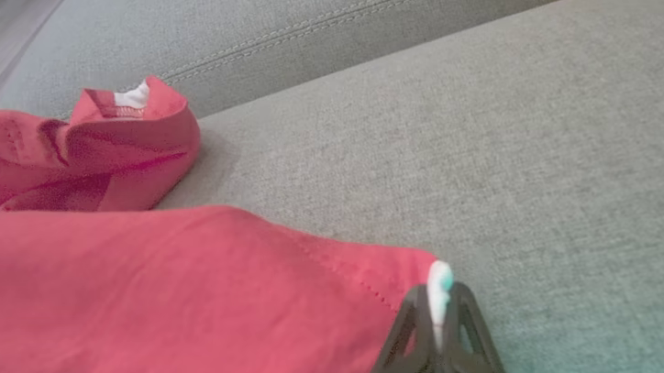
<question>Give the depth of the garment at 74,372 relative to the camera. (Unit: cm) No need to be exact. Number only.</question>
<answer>11</answer>
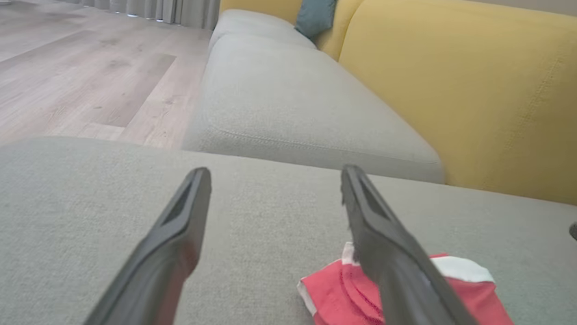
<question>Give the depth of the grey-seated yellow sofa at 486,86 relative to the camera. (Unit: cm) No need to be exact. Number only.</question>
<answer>72</answer>
